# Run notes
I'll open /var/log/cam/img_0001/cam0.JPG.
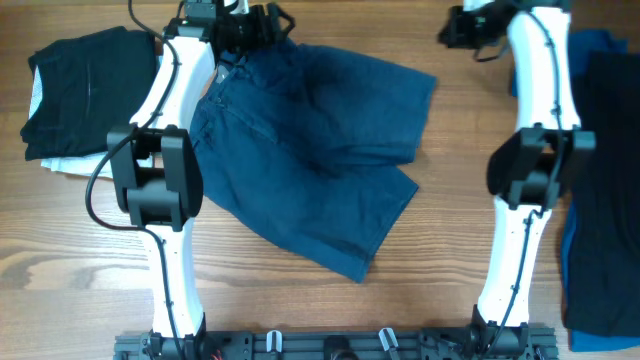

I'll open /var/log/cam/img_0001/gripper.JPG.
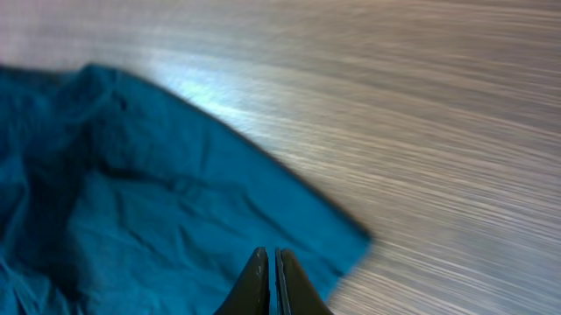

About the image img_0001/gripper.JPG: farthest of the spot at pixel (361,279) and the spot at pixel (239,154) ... spot at pixel (239,154)
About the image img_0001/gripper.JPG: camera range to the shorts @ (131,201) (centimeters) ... 27.1
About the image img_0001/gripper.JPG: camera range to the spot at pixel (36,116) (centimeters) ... 32.1
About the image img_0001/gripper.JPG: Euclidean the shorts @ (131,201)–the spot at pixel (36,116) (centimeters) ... 17.0
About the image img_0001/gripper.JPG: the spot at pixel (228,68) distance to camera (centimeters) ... 24.9
